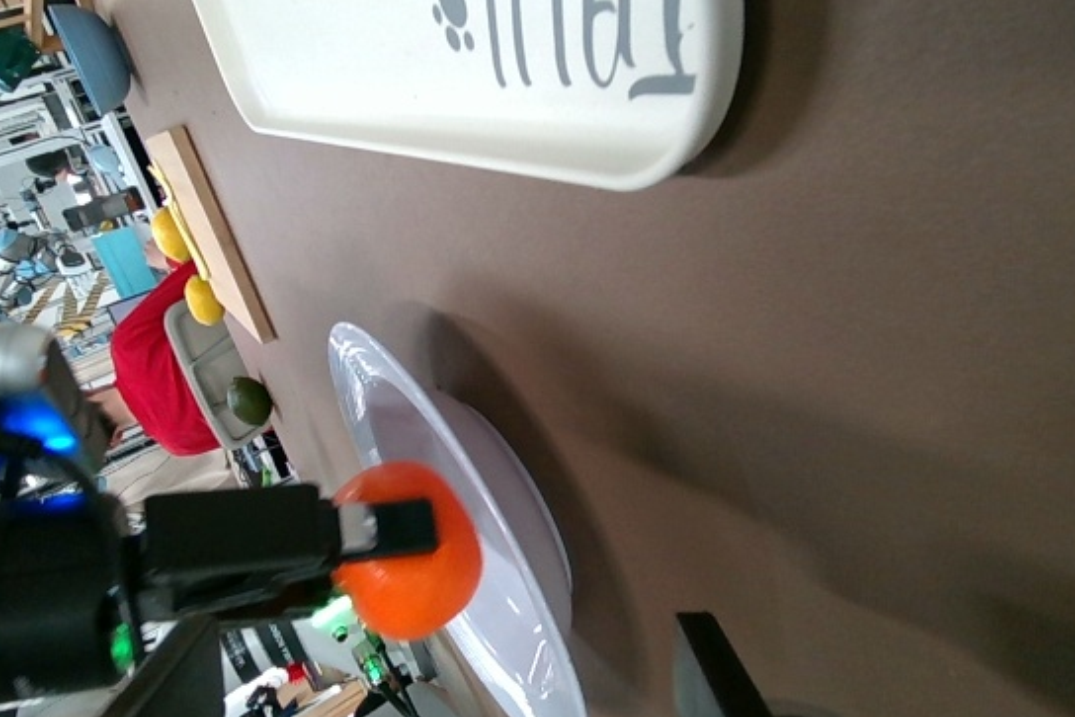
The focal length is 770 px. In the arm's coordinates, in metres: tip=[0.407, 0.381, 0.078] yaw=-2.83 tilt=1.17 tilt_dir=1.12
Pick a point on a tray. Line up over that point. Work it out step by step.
Tray: pixel (528, 22)
Going straight down, the gripper lands at: (719, 462)
Offset right in the image ≈ -0.083 m
Offset up in the image ≈ 0.080 m
Image right, in the arm's axes = (cos(yaw), sin(yaw)) = (cos(-2.83), sin(-2.83)) = (-0.952, -0.307)
Image up, in the arm's axes = (-sin(yaw), cos(yaw)) = (0.307, -0.952)
Move = offset right × image right + offset up × image up = -0.083 × (-0.952, -0.307) + 0.080 × (0.307, -0.952) = (0.104, -0.051) m
Goal = tip + move = (0.407, 0.381) + (0.104, -0.051) = (0.511, 0.330) m
Distance to move = √(0.104² + (-0.051)²) = 0.116 m
Lined up already (within 0.02 m)? 0.116 ≥ 0.02, so no
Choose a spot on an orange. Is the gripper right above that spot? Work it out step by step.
Orange: pixel (406, 599)
Going straight down, the gripper lands at: (719, 462)
Offset right in the image ≈ -0.062 m
Offset up in the image ≈ -0.118 m
Image right, in the arm's axes = (cos(yaw), sin(yaw)) = (cos(-2.83), sin(-2.83)) = (-0.952, -0.307)
Image up, in the arm's axes = (-sin(yaw), cos(yaw)) = (0.307, -0.952)
Move = offset right × image right + offset up × image up = -0.062 × (-0.952, -0.307) + (-0.118) × (0.307, -0.952) = (0.023, 0.131) m
Goal = tip + move = (0.407, 0.381) + (0.023, 0.131) = (0.430, 0.512) m
Distance to move = √(0.023² + 0.131²) = 0.133 m
Lined up (within 0.02 m)? 0.133 ≥ 0.02, so no
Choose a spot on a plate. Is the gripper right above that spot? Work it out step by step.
Plate: pixel (506, 635)
Going straight down, the gripper lands at: (719, 462)
Offset right in the image ≈ -0.062 m
Offset up in the image ≈ -0.218 m
Image right, in the arm's axes = (cos(yaw), sin(yaw)) = (cos(-2.83), sin(-2.83)) = (-0.952, -0.307)
Image up, in the arm's axes = (-sin(yaw), cos(yaw)) = (0.307, -0.952)
Move = offset right × image right + offset up × image up = -0.062 × (-0.952, -0.307) + (-0.218) × (0.307, -0.952) = (-0.008, 0.227) m
Goal = tip + move = (0.407, 0.381) + (-0.008, 0.227) = (0.399, 0.608) m
Distance to move = √((-0.008)² + 0.227²) = 0.227 m
Lined up (within 0.02 m)? 0.227 ≥ 0.02, so no
